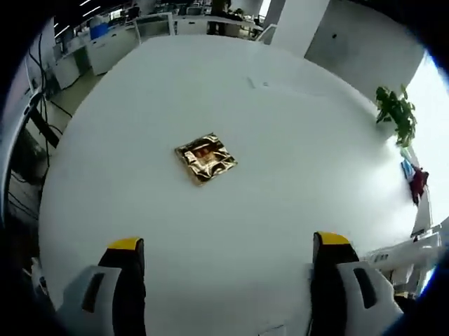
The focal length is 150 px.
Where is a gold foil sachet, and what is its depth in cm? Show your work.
Location: (205, 159)
Edge pixels: (186, 169), (223, 145)
Size in pixels = sqrt((223 - 186)**2 + (169 - 145)**2) = 44 px
Physical size ~ 6.2 cm
Distance = focal length * physical size / size in pixels = 150 * 6.2 / 44 = 21.1 cm
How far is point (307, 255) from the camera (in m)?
0.15
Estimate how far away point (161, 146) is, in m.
0.20
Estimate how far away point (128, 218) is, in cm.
14.4
